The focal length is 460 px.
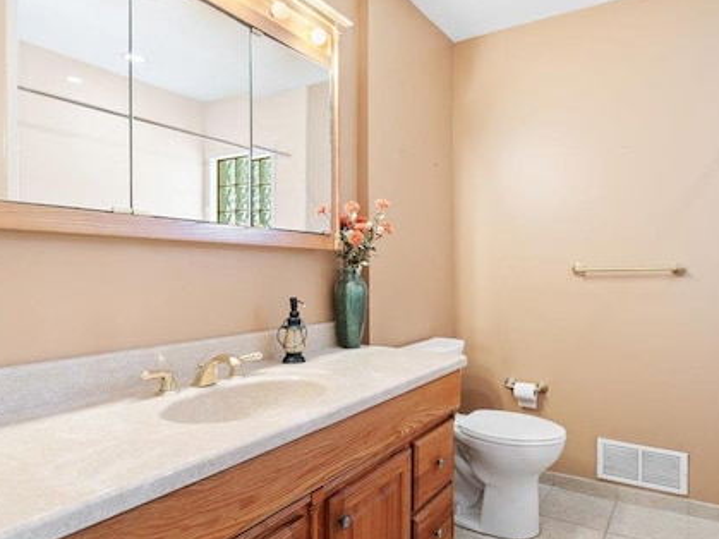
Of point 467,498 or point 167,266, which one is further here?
point 467,498

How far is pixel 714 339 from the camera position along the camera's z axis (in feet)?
6.11

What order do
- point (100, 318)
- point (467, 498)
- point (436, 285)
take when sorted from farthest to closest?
point (436, 285) → point (467, 498) → point (100, 318)

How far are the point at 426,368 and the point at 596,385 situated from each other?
123 centimetres

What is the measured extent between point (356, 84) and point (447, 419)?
1477 mm

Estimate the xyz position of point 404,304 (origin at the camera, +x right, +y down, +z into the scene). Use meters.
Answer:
(0.24, 0.18, 2.25)

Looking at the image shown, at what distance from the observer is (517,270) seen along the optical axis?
245 cm

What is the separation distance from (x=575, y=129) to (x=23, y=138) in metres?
2.22

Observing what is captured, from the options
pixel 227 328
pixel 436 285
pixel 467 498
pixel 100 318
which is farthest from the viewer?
pixel 436 285

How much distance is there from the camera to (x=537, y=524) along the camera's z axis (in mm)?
1895

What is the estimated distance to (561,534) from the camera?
1858mm

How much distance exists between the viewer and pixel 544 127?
2.36 metres

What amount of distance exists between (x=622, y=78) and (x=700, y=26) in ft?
1.24

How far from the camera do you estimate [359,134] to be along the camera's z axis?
208 cm

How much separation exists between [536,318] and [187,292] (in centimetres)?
174

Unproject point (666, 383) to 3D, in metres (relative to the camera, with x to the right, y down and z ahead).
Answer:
(1.47, 0.55, 1.98)

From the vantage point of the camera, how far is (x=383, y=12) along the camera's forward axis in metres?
2.17

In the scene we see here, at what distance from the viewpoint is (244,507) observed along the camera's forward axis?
3.01ft

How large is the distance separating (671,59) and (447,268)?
153cm

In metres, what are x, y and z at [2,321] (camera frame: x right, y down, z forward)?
(-0.77, 0.12, 1.14)

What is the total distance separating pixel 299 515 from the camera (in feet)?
3.45

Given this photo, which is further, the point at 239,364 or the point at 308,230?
the point at 308,230

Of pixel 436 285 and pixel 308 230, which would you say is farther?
pixel 436 285
